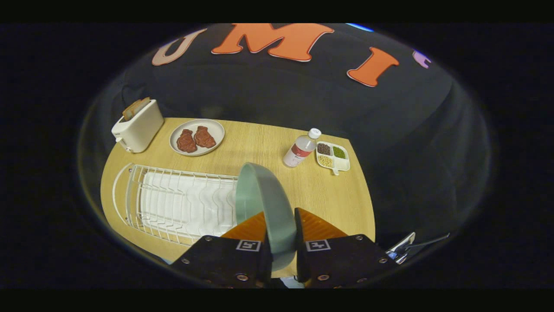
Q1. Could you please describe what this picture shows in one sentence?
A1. A gripper holds a green dish over a pale wooden table with a toaster, a plate of brown food, a bottle, a divided dish and a white rack, in front of a dark backdrop with colourful letters.

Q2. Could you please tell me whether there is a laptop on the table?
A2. No, there isn't.

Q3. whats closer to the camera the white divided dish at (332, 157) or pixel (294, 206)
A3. Pixel (294, 206) sits closer.

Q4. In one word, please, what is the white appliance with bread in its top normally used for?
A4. Toasting

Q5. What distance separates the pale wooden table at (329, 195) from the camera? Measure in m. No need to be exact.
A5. The pale wooden table at (329, 195) sits about 0.46 m away.

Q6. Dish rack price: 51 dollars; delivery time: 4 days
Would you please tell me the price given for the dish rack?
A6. 51 dollars

